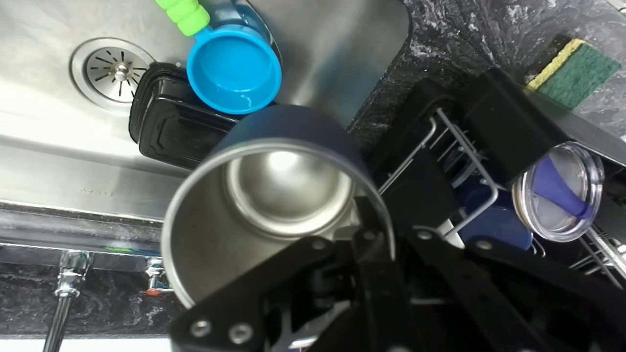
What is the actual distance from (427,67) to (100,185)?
1.734ft

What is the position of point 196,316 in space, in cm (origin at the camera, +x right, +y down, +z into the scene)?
(-2.8, 3.4, 8.7)

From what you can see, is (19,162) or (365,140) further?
(19,162)

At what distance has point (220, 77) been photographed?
49.1cm

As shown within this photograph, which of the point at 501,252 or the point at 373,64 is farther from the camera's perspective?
the point at 373,64

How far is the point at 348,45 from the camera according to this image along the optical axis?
0.474m

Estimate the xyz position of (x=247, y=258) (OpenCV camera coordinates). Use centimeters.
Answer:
(-3.6, 4.5, 19.7)

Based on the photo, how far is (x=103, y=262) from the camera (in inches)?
24.57

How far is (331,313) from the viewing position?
12.2cm

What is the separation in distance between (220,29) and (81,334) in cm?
57.8

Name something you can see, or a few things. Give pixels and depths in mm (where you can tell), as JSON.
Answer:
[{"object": "thermos", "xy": [301, 124]}, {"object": "sink", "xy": [39, 93], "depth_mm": 487}]

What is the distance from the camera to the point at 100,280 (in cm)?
63.4

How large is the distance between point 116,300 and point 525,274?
2.328ft

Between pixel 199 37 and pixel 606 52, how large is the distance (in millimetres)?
480

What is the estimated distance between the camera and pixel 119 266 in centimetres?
64.1

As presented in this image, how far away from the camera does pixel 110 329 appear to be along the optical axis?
64.8 centimetres

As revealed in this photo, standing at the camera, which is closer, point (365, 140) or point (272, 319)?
point (272, 319)

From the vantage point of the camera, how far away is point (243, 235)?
0.674 ft
